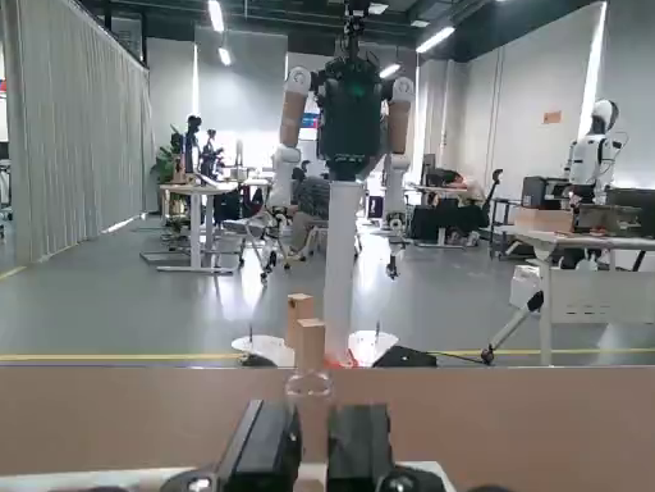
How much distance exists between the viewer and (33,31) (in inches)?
173.13

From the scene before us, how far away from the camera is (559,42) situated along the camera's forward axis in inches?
230.08

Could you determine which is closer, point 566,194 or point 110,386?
point 110,386

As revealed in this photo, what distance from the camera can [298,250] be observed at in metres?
5.374

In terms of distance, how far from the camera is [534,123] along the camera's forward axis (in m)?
6.174

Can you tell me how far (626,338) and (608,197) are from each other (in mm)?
1174

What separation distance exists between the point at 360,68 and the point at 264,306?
1976 mm

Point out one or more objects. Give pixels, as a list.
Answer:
- test tube (310,386)

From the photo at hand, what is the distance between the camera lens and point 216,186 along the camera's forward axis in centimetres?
464.2

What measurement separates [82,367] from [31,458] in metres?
0.163

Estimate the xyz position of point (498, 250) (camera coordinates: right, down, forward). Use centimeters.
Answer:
(218.8, 6.1, 624.8)

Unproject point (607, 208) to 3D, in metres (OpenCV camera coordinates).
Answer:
(1.295, -0.175, 2.239)

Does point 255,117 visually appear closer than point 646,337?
No

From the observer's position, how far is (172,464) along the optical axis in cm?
34.9

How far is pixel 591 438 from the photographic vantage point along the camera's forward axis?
41.1cm

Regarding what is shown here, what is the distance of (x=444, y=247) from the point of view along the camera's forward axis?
6472mm

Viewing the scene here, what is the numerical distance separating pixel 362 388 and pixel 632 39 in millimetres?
6018

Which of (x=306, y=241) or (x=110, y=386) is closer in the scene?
(x=110, y=386)
